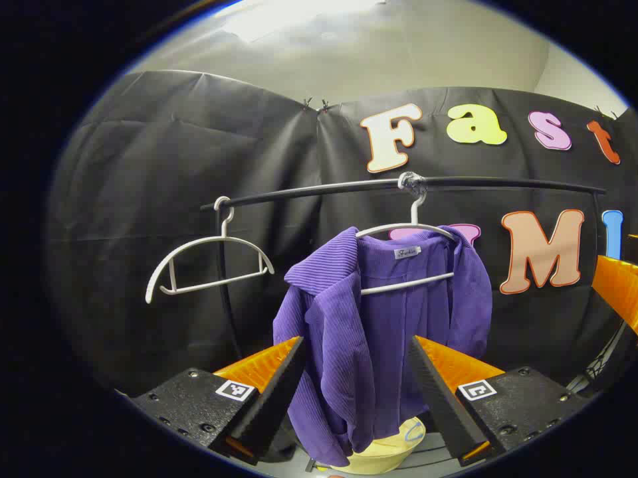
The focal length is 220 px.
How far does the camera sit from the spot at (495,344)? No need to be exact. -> approx. 17 inches
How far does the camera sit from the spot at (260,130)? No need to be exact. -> approx. 29 inches
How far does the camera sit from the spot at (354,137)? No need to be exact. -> approx. 34 inches
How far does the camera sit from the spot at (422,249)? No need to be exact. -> approx. 12 inches
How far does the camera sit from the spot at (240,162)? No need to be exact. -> approx. 26 inches
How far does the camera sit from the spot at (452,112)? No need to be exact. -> approx. 22 inches
